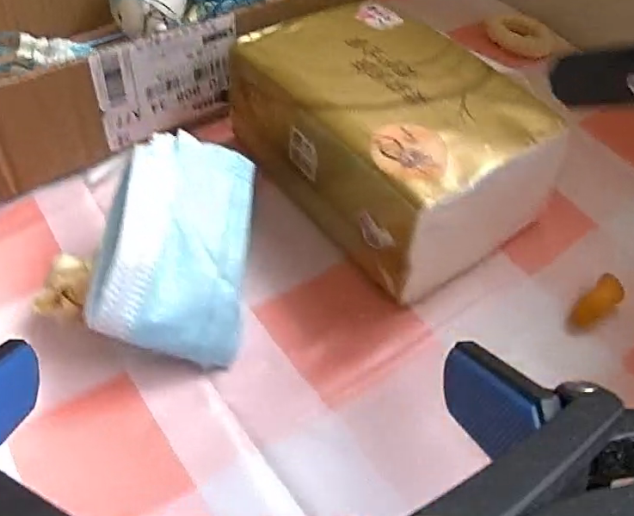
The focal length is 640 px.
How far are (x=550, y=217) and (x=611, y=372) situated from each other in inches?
3.50

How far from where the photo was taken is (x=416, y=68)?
272 millimetres

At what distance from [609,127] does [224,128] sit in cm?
22.7

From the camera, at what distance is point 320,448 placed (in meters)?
0.224

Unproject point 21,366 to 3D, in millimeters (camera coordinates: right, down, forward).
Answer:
(-63, 24, 126)

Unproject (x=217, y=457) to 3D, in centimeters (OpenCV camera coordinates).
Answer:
(-3.4, 7.2, 22.0)

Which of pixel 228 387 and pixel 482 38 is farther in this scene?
pixel 482 38

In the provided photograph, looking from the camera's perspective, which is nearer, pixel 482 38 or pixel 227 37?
pixel 227 37

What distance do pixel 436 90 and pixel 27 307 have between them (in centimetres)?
19.8

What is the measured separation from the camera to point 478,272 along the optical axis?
28.1 centimetres

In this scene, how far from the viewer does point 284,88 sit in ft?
0.869

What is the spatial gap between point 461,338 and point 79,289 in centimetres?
15.2

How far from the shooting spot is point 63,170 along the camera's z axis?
0.967ft

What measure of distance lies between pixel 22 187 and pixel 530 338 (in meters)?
0.244

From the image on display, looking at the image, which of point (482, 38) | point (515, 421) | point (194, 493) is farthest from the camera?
point (482, 38)

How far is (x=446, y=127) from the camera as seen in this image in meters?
0.247

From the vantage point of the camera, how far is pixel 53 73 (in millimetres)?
253

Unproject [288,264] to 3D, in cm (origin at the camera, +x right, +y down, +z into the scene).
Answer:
(-1.2, 0.3, 27.8)

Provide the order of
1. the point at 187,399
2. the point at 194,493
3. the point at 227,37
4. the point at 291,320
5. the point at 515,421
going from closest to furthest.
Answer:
1. the point at 515,421
2. the point at 194,493
3. the point at 187,399
4. the point at 291,320
5. the point at 227,37

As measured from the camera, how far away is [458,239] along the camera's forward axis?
0.253 meters

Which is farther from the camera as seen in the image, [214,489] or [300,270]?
[300,270]

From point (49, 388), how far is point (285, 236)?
0.400ft

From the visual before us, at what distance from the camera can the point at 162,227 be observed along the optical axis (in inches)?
8.68
